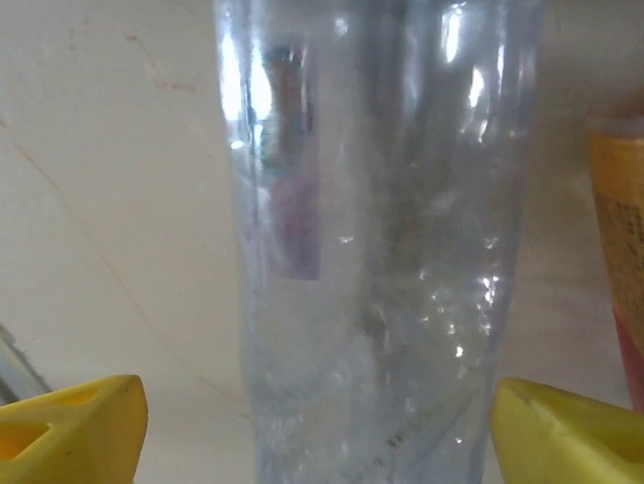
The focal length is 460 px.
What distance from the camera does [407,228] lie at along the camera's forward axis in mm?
118

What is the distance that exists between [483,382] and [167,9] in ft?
0.433

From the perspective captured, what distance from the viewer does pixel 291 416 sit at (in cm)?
14.5

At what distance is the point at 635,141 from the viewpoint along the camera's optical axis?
0.074 metres

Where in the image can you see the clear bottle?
[374, 247]

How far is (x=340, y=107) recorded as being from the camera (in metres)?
0.110

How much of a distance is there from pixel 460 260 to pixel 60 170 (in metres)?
0.116

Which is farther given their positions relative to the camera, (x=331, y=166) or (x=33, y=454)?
(x=331, y=166)

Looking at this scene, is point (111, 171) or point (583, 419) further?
point (111, 171)

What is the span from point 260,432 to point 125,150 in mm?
100

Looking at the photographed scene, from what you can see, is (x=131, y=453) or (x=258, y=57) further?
(x=258, y=57)

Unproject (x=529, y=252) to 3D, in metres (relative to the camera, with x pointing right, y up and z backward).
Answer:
(0.054, -0.003, -0.119)

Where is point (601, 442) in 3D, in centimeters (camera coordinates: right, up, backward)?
(4.1, -3.0, -6.8)

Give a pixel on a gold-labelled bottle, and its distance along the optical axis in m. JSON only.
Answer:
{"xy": [641, 281], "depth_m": 0.084}

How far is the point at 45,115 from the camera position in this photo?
0.125 m

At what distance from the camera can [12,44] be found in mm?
120

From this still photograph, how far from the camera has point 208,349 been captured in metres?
0.145

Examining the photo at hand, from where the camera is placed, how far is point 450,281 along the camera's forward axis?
123 mm
